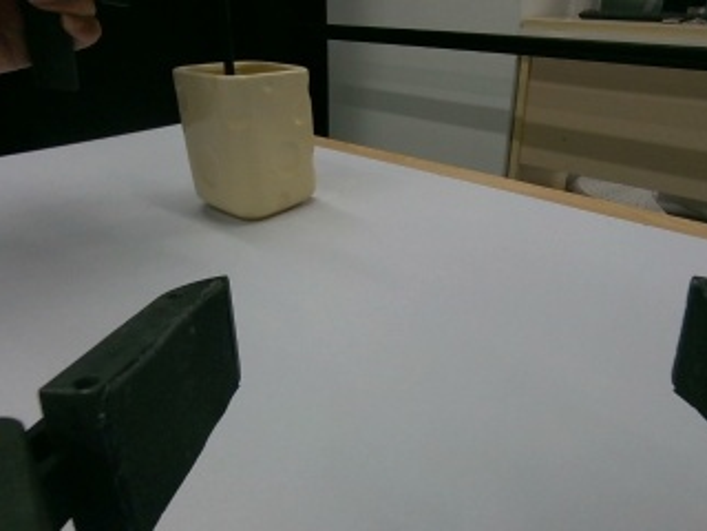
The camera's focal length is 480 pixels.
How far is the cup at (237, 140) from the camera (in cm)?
37.3
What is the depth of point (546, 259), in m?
0.339
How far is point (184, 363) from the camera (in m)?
0.075
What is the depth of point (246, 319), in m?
0.267
